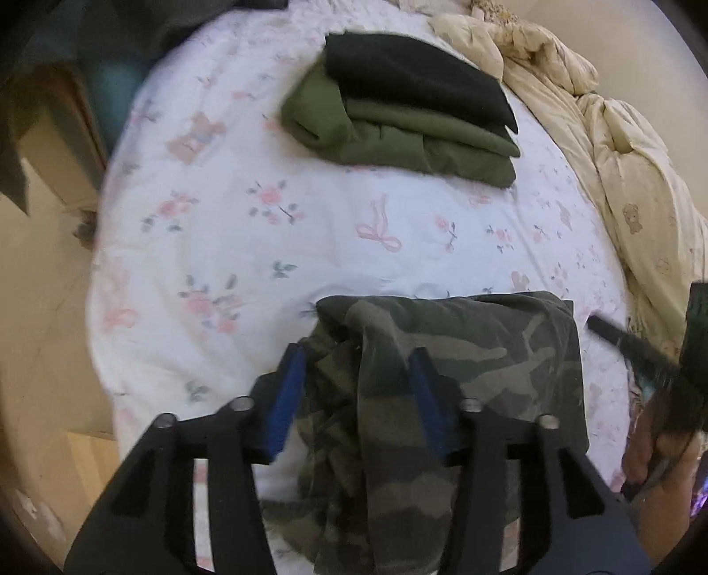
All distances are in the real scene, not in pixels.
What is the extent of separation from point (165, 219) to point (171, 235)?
0.057 ft

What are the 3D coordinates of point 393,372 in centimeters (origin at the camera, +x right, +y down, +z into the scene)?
(1.8, 4.1, 12.1)

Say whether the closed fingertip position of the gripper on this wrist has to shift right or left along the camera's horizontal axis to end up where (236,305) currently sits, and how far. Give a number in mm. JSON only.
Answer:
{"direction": "left", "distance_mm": 88}

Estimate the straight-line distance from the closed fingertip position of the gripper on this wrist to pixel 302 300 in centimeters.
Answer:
9.0

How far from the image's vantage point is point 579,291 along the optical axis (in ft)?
1.115

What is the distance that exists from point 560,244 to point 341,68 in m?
0.415

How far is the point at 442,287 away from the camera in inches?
10.17

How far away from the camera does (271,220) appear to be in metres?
0.219

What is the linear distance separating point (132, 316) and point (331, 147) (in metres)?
0.235

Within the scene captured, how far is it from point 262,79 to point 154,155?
16.8 centimetres

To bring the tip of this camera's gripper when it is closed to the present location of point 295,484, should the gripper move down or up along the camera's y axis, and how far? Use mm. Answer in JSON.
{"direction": "down", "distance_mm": 114}

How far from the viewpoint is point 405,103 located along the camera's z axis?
26.5cm

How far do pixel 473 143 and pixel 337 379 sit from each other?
1.033ft

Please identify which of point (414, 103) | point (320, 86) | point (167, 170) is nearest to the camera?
point (167, 170)

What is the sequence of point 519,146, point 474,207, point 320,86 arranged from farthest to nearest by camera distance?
point 519,146 → point 474,207 → point 320,86

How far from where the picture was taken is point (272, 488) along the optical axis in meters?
0.152

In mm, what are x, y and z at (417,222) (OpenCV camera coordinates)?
(64, -64, 273)

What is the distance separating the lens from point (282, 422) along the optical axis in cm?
7.8

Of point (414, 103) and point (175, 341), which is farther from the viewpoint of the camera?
point (414, 103)

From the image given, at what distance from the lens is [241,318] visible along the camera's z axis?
18.6cm

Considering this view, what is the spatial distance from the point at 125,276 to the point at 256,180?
0.144 metres

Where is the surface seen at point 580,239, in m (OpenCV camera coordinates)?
(0.445, -0.088, 0.392)

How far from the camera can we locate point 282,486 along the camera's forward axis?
0.155 metres

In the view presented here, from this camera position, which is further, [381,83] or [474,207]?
[474,207]

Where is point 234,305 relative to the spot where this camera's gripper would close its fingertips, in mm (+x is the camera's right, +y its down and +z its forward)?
(-89, -18, 56)

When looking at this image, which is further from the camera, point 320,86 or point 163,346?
point 320,86

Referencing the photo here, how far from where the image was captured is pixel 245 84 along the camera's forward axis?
24.0 cm
